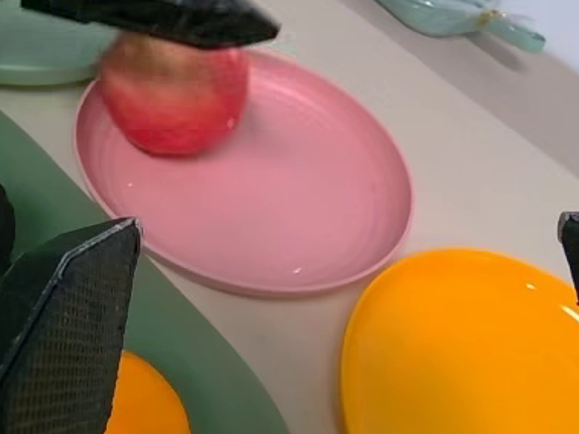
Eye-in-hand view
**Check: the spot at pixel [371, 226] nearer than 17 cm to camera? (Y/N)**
N

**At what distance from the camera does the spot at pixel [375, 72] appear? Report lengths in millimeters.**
490 mm

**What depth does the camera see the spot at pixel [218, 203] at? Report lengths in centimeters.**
32.4 cm

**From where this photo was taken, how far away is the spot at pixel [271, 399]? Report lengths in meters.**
0.259 m

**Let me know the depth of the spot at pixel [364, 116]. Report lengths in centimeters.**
39.7 cm

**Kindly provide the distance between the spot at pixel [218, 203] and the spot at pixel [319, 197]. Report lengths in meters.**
0.063 m

